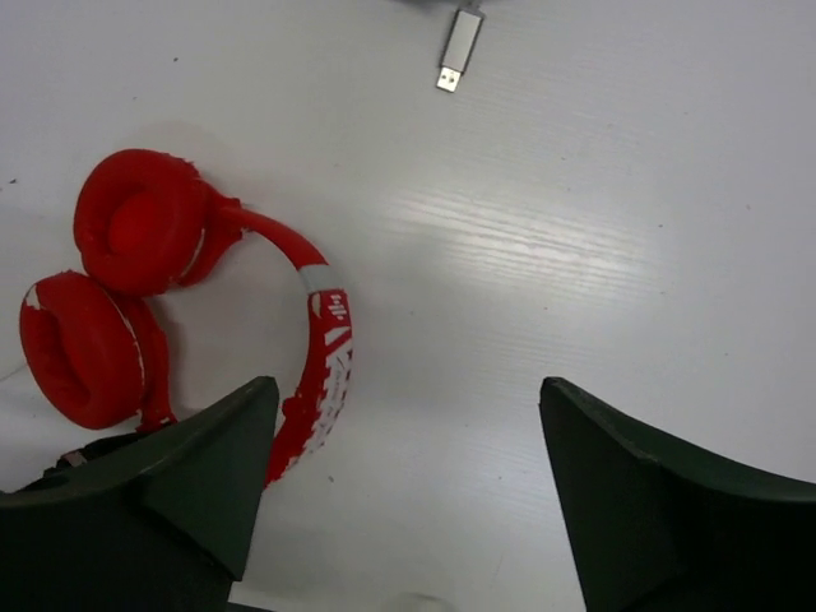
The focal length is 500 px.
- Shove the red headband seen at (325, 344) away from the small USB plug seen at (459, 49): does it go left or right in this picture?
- left
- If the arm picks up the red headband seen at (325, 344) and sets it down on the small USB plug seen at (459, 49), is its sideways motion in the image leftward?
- no
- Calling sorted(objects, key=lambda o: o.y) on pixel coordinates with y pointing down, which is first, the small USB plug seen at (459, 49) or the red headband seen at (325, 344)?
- the small USB plug
